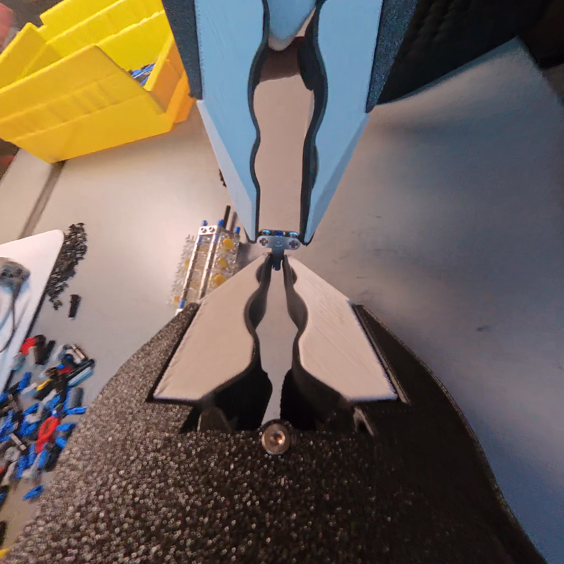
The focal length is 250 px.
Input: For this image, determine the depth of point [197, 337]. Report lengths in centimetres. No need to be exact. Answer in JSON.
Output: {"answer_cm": 8}
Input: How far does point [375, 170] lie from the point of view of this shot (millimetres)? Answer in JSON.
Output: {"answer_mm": 205}
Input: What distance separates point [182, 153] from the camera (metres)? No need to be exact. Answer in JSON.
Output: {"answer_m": 0.30}
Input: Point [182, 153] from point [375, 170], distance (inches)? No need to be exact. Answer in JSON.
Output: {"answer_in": 9}
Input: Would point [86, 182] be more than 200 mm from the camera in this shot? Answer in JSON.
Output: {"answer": true}
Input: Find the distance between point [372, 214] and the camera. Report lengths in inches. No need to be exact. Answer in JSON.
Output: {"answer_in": 8}
